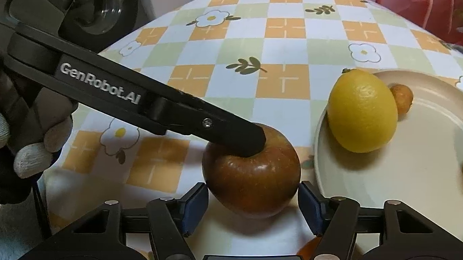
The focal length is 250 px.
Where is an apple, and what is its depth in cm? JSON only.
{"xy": [256, 186], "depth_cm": 12.0}
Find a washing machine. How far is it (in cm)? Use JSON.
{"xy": [106, 9], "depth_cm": 95.4}
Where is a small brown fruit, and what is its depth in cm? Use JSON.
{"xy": [402, 93], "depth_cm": 19.5}
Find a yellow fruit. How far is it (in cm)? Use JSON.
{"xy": [361, 109], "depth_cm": 16.3}
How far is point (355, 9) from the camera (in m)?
0.346
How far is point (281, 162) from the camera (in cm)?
12.5
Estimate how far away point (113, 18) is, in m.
0.949
